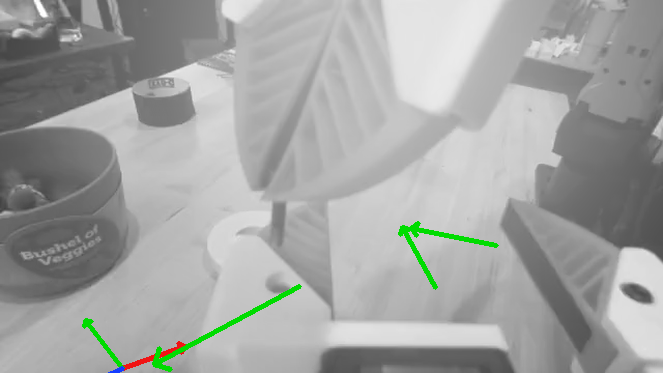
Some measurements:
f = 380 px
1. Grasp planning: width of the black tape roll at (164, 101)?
Just about 8.1 centimetres.
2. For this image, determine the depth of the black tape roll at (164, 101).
Roughly 56.3 centimetres.
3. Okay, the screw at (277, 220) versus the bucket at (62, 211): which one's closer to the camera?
It looks like the screw is nearer.
